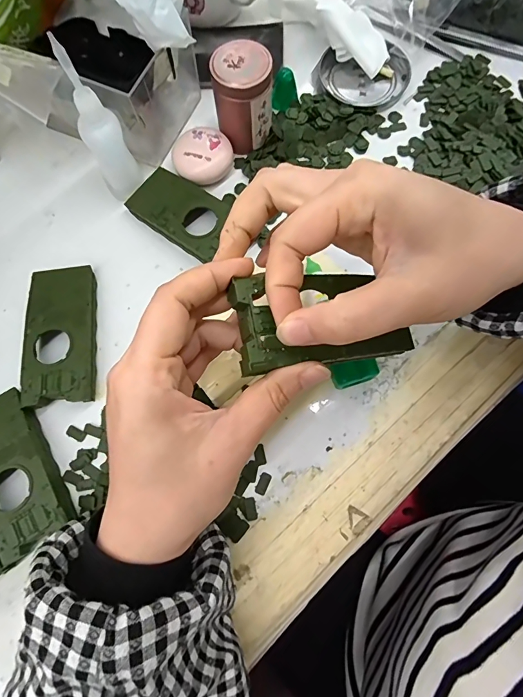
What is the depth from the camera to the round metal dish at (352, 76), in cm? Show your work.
Edge pixels: (318, 76), (410, 76)
Actual size parallel to the image plane ≈ 8.4 cm
Apparent size = 410 - 318 = 92 px
Focal length ≈ 380 px
Depth = focal length * actual size / apparent size = 380 * 8.4 / 92 = 34.7 cm
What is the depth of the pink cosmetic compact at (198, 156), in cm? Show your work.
Edge pixels: (171, 156), (233, 156)
Actual size parallel to the image plane ≈ 5.1 cm
Apparent size = 233 - 171 = 62 px
Depth = focal length * actual size / apparent size = 380 * 5.1 / 62 = 31.3 cm
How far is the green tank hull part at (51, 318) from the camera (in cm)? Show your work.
Edge pixels: (58, 269), (58, 400)
Actual size parallel to the image plane ≈ 9.5 cm
Apparent size = 400 - 269 = 131 px
Depth = focal length * actual size / apparent size = 380 * 9.5 / 131 = 27.6 cm
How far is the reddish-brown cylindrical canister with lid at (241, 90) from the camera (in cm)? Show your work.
Edge pixels: (241, 39), (241, 155)
Actual size parallel to the image plane ≈ 9.1 cm
Apparent size = 155 - 39 = 116 px
Depth = focal length * actual size / apparent size = 380 * 9.1 / 116 = 29.8 cm
